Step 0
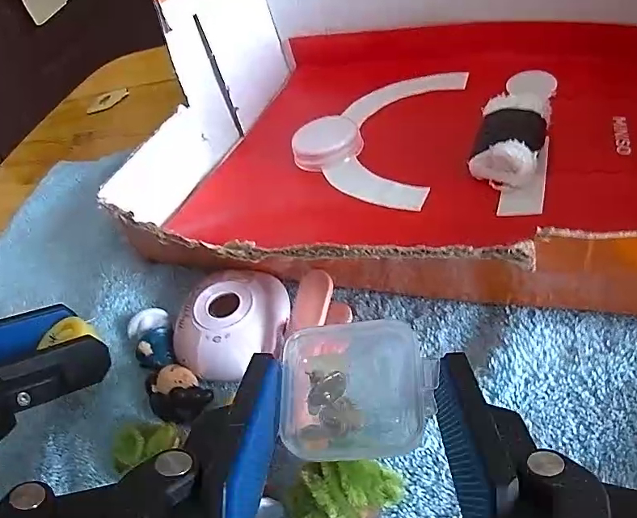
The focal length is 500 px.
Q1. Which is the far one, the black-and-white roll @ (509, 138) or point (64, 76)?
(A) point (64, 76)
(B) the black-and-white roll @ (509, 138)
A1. (A) point (64, 76)

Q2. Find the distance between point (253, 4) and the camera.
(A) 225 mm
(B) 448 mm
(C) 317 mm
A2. (C) 317 mm

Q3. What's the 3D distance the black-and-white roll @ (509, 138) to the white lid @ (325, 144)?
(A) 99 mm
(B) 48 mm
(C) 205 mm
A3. (A) 99 mm

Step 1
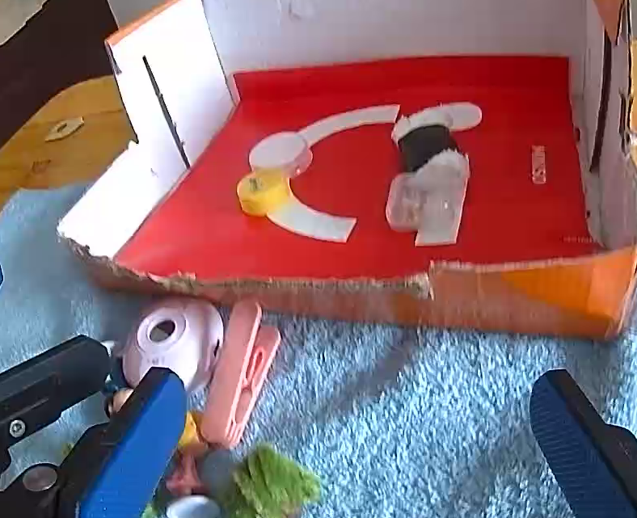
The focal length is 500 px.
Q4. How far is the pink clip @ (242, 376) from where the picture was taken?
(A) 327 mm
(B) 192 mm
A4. (B) 192 mm

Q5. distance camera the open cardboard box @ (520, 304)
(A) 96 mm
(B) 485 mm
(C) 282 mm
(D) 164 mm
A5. (D) 164 mm

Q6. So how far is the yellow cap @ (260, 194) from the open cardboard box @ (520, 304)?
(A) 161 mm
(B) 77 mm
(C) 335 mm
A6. (A) 161 mm

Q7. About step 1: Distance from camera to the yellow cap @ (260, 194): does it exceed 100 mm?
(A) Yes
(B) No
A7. (A) Yes

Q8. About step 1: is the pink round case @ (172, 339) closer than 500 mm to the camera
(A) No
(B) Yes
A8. (B) Yes

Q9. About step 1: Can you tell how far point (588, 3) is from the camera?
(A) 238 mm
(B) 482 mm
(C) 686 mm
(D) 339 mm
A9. (A) 238 mm

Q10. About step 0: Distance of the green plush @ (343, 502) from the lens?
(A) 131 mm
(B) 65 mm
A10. (A) 131 mm

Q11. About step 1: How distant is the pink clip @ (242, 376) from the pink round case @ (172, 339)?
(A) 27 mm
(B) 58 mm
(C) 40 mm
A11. (C) 40 mm

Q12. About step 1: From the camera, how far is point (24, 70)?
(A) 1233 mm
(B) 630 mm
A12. (A) 1233 mm

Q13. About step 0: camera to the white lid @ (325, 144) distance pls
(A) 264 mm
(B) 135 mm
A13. (A) 264 mm

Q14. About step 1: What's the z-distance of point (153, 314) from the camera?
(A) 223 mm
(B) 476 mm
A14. (A) 223 mm

